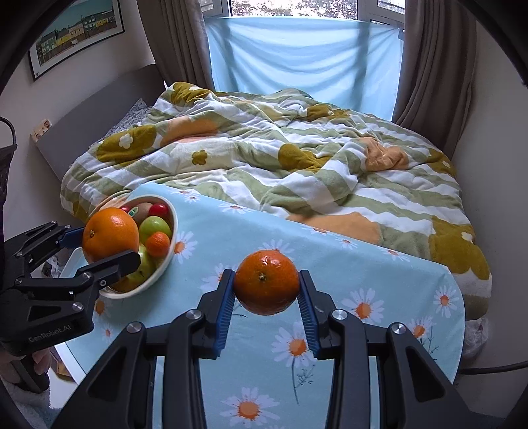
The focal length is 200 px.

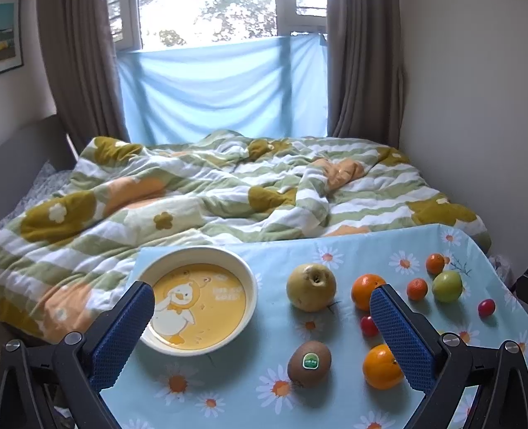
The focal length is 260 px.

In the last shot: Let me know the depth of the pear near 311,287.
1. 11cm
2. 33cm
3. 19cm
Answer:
2.
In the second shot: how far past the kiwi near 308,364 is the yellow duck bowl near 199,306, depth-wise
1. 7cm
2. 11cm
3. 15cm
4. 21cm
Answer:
2.
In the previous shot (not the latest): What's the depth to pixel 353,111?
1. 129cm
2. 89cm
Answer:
2.
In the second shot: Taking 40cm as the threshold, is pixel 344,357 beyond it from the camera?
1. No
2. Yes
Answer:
1.
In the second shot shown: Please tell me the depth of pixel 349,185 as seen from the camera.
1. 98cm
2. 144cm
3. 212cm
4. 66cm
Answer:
1.
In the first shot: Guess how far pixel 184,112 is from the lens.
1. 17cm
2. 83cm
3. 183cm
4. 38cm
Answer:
2.
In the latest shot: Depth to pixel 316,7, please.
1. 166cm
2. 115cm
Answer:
2.
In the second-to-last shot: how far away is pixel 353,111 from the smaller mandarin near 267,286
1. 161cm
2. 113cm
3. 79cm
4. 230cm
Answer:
2.
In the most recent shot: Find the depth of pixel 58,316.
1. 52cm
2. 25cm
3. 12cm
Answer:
1.
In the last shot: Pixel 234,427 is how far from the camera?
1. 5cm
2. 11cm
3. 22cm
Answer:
3.
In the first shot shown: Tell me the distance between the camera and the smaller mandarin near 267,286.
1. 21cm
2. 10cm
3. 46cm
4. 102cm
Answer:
2.
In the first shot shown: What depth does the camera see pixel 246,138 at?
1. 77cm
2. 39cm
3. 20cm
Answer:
1.
